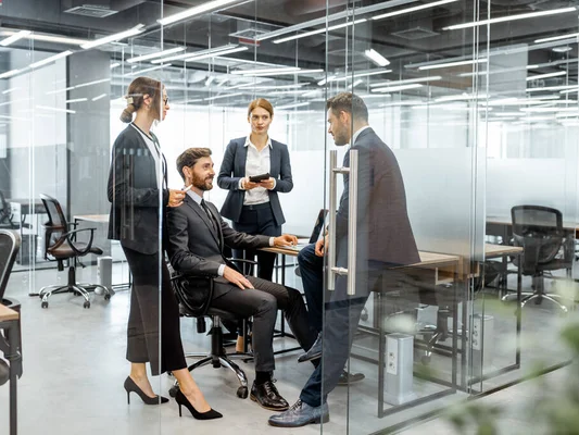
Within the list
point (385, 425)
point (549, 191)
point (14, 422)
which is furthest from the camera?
point (549, 191)

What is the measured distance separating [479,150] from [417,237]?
35.9 inches

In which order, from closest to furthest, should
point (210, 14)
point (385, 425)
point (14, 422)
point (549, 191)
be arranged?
point (14, 422) → point (385, 425) → point (549, 191) → point (210, 14)

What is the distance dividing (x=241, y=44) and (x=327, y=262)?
4.93 meters

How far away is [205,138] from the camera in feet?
23.1

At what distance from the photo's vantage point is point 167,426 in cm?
317

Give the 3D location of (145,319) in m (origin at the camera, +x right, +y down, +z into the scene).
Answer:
(-0.61, 0.43, 2.69)

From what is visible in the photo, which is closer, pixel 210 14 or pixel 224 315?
pixel 224 315

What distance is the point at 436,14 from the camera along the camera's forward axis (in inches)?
116

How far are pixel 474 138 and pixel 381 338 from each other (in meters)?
1.27

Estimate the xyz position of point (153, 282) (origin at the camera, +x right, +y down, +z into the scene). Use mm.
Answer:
(-579, 276, 2732)

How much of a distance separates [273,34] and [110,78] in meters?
4.98

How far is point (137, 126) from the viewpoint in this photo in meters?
2.59

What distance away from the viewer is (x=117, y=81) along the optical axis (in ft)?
8.35

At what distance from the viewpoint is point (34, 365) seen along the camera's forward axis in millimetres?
2400

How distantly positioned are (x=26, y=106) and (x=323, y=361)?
1580mm

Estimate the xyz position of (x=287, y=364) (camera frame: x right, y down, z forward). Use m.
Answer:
(-0.01, 0.98, 4.27)

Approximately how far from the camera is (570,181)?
4275 mm

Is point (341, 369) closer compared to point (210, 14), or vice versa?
point (341, 369)

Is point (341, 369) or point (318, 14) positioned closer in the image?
point (341, 369)

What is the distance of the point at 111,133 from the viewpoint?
257 cm

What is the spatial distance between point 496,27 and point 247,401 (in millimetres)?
2510

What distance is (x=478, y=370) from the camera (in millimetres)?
3730
